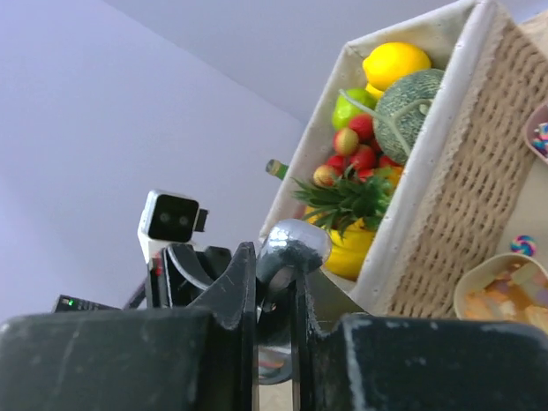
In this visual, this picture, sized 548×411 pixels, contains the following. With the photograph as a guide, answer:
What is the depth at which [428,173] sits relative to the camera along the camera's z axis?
0.337m

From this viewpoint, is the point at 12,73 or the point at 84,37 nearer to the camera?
the point at 12,73

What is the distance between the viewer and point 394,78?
18.20 inches

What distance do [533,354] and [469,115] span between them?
1.254 feet

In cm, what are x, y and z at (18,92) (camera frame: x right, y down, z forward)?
(-47.2, -20.9, 64.4)

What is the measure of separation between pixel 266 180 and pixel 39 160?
0.479 meters

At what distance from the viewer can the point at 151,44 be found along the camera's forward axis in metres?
0.781

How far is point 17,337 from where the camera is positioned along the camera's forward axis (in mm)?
33

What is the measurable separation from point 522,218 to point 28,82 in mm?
836

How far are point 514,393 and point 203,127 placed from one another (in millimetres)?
833

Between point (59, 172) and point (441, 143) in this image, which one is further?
point (59, 172)

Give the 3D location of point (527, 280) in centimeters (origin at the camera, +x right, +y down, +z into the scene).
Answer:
(26.5, 7.9, 35.3)

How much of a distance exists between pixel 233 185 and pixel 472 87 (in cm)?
57.9

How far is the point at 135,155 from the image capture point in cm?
73.2

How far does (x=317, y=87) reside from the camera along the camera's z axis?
806mm

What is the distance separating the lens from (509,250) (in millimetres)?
404

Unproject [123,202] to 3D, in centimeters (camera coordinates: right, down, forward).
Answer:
(-30.6, -0.6, 70.9)

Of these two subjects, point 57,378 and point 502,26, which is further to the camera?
point 502,26

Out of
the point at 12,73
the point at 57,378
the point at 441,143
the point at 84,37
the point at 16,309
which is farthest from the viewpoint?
the point at 84,37

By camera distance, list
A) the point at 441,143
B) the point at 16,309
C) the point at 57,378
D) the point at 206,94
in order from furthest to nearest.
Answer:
the point at 206,94, the point at 16,309, the point at 441,143, the point at 57,378

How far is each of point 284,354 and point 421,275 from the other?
295 mm

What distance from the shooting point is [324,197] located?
40.0 cm

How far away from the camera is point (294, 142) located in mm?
946
